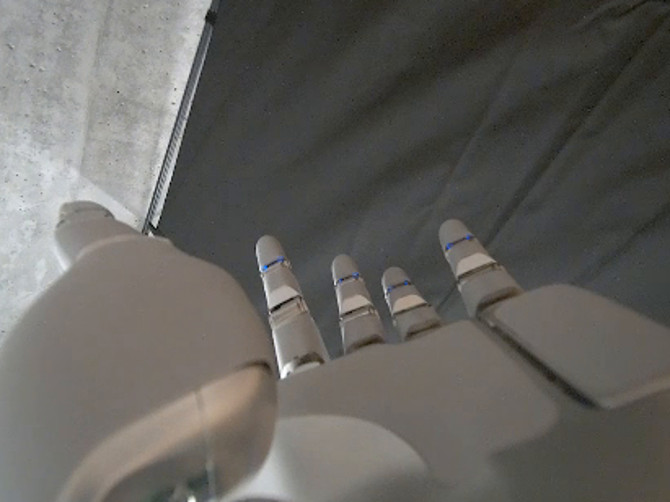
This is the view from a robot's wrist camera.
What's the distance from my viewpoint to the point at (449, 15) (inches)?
I'd estimate 19.3 in.
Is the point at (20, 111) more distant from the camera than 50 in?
No.
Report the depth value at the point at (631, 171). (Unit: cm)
40.2 cm, roughly.
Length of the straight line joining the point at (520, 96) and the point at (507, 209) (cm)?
They're about 12.0 cm apart.
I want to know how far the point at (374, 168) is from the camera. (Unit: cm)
Looks like 57.5 cm.
